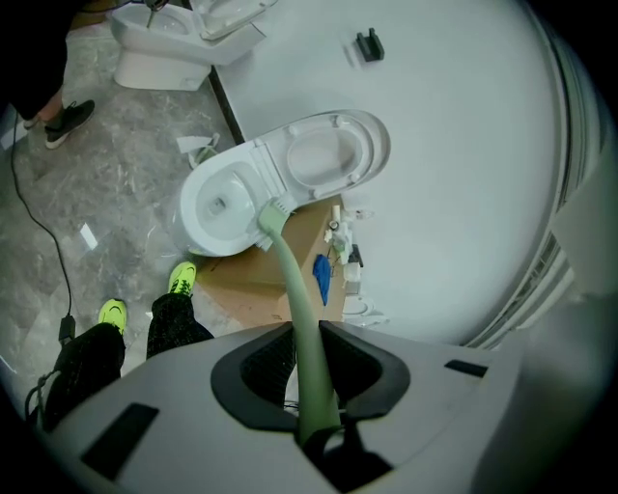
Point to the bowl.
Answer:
(217, 206)

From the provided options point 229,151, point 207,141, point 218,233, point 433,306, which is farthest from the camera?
point 433,306

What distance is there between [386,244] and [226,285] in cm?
107.4

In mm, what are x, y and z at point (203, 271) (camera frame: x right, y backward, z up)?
(-562, -676, -126)

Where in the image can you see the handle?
(294, 290)

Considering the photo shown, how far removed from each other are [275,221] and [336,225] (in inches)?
20.87

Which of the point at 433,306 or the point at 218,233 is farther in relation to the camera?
the point at 433,306

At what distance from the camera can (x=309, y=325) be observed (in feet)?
0.336

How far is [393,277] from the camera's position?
3.919 ft

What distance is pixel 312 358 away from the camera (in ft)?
0.283

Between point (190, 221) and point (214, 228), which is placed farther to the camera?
point (214, 228)

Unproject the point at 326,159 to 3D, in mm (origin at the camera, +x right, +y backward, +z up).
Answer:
(91, -672, 448)

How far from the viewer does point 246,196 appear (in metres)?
0.747

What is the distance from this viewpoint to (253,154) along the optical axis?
0.588 meters

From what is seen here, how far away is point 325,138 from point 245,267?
2.263 ft

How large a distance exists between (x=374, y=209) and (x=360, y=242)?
28.7 cm

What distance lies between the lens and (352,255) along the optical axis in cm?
105.3

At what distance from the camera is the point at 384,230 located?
0.988m

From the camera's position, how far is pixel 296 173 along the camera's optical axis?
69.8 centimetres
